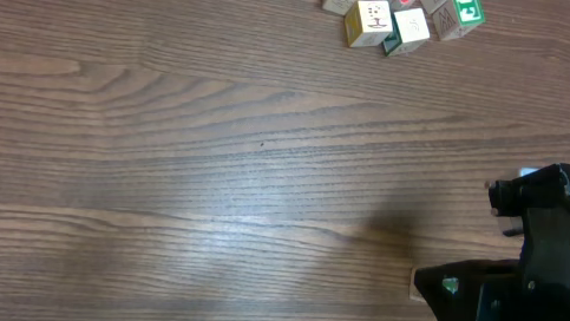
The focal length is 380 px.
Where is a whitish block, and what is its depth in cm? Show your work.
Position in the image: (368, 24)
Edge pixels: (345, 24), (392, 24)
Span in pixels = 392 - 345 = 47 px
Physical span ≈ 4.3 cm
Distance = focal length · physical span / span in pixels = 380 · 4.3 / 47 = 34.8 cm
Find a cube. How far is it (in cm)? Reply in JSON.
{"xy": [458, 18], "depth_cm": 36.3}
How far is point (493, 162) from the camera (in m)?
0.396
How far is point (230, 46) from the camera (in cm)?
34.5
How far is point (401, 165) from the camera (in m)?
0.373
